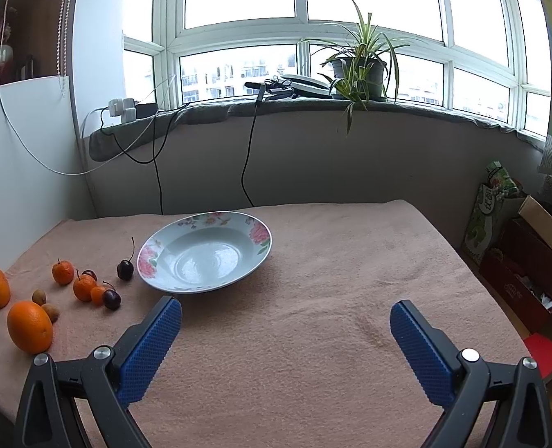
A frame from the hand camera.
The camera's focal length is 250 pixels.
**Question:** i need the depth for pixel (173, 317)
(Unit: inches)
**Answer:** ~3.8in

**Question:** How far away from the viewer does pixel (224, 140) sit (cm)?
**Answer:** ~54.0cm

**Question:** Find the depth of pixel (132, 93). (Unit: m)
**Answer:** ~0.877m

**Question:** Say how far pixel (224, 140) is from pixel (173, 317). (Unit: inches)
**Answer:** ~19.8in

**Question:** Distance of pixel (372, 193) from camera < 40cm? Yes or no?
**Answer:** no

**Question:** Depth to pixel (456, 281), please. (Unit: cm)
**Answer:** ~25.1cm

